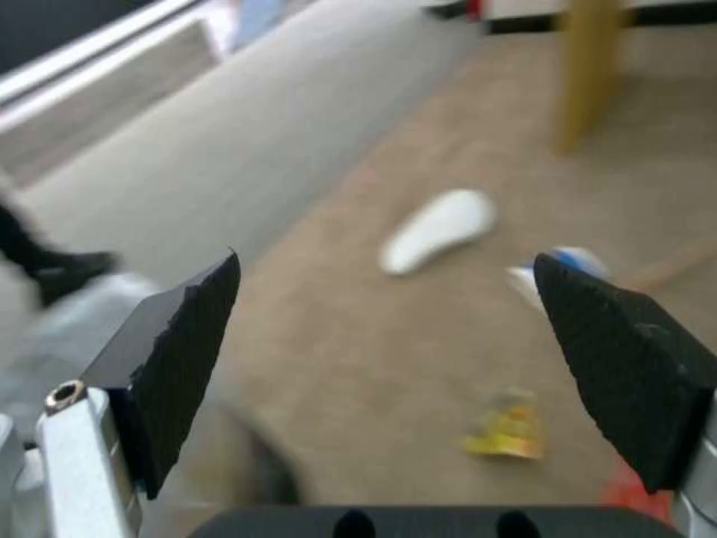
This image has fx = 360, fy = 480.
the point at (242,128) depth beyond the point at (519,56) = 41.2 centimeters.
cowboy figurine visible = False.
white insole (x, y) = (441,227)
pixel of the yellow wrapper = (504,433)
